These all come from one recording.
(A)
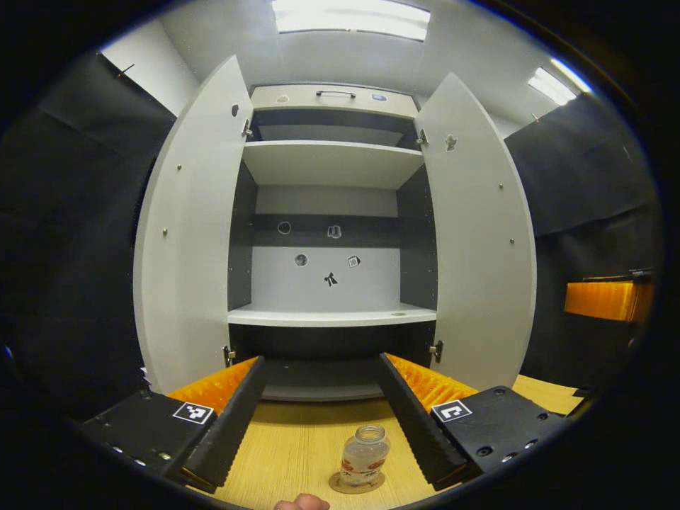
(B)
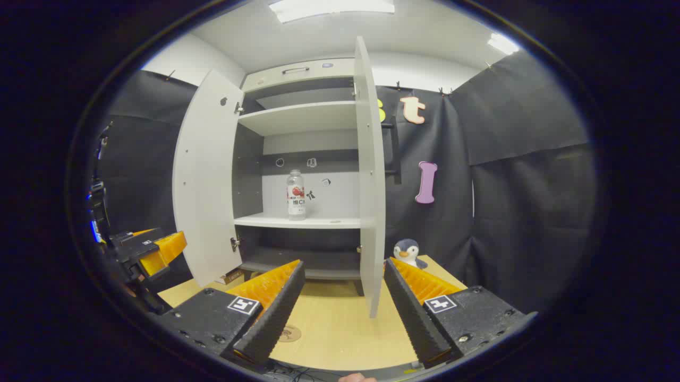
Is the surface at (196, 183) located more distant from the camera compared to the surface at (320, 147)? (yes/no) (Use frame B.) No.
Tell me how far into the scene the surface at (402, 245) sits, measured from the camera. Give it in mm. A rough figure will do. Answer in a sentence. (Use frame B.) Along the camera's viewing axis, the surface at (402, 245) is 655 millimeters out.
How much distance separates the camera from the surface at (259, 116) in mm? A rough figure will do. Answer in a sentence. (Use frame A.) Relative to the camera, the surface at (259, 116) sits at a depth of 508 millimeters.
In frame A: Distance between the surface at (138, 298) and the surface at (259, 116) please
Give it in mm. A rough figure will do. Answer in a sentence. The surface at (259, 116) lies at a distance from the surface at (138, 298) of about 620 millimeters.
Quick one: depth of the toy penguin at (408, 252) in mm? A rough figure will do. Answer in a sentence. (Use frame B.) The distance between the lens and the toy penguin at (408, 252) is 638 millimeters.
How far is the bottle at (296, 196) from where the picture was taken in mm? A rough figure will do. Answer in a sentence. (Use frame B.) The distance from the camera to the bottle at (296, 196) is 581 millimeters.
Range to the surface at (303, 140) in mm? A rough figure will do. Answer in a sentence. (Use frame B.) Seen from the camera, the surface at (303, 140) lies at a depth of 781 millimeters.
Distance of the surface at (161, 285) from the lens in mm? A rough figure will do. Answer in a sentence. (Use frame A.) The camera depth at the surface at (161, 285) is 186 millimeters.
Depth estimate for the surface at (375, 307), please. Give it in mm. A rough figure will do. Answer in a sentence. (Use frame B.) From where the picture was taken, the surface at (375, 307) is about 270 millimeters away.
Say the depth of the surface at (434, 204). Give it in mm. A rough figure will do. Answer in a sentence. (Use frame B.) The camera is separated from the surface at (434, 204) by 966 millimeters.
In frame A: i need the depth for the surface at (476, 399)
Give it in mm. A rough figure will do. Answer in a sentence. The distance from the camera to the surface at (476, 399) is 66 millimeters.
